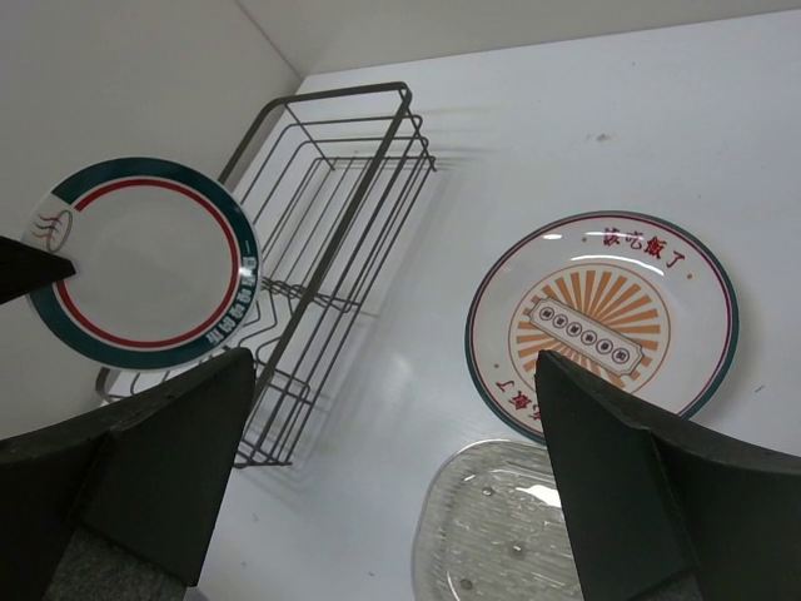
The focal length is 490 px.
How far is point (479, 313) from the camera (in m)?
0.43
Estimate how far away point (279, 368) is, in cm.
55.1
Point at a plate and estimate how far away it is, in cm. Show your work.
Location: (618, 291)
Opposite edges: (465, 344), (735, 296)
Span in the image = sqrt((735 - 465)^2 + (344 - 296)^2) = 274 px
Actual span: about 19.9 cm
Distance = focal length * actual span / span in the image = 490 * 19.9 / 274 = 35.6 cm
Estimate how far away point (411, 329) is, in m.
0.48
